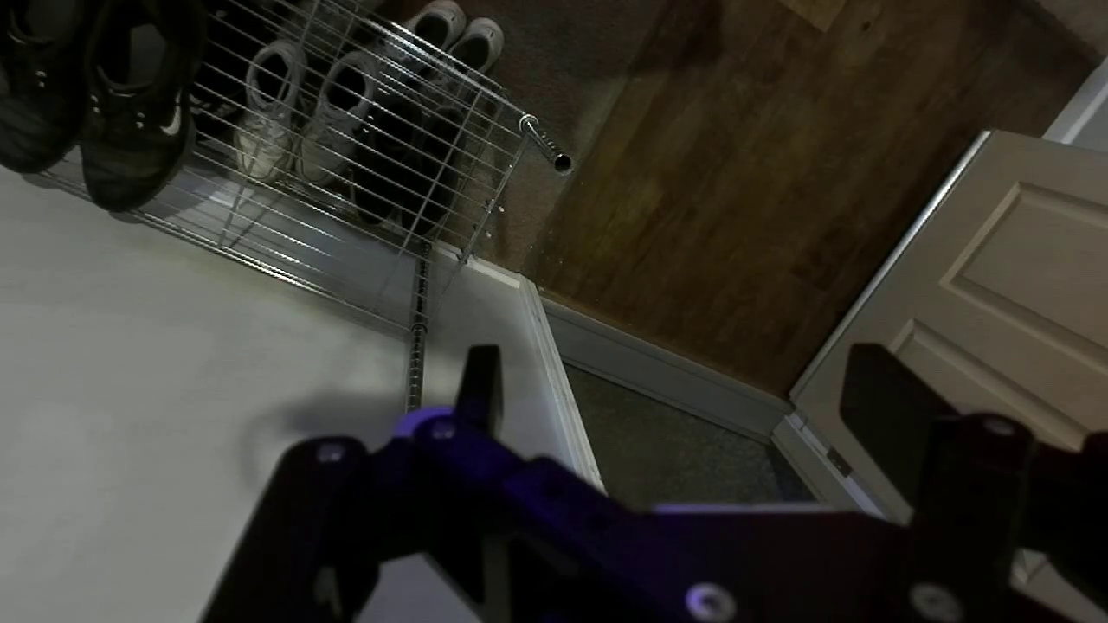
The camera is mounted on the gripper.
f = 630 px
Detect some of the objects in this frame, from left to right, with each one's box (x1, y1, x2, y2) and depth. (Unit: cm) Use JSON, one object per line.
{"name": "black shoe", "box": [0, 0, 99, 174], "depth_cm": 76.8}
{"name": "white panel door", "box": [0, 170, 600, 623], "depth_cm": 70.8}
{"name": "black shoe", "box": [81, 0, 206, 211], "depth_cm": 80.9}
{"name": "metal wire shoe rack", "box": [134, 0, 571, 408], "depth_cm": 129.7}
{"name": "black shoe", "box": [190, 0, 280, 142], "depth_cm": 113.0}
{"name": "white sneaker", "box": [234, 40, 306, 181], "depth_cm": 121.8}
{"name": "white sneaker", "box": [298, 50, 377, 183], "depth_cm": 127.0}
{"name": "black shoe", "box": [352, 99, 423, 225], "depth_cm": 131.4}
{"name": "black shoe", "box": [401, 108, 464, 238], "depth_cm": 132.0}
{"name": "white sneaker", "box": [448, 18, 504, 74], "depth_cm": 136.0}
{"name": "white panel door", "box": [793, 132, 1108, 518], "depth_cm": 148.2}

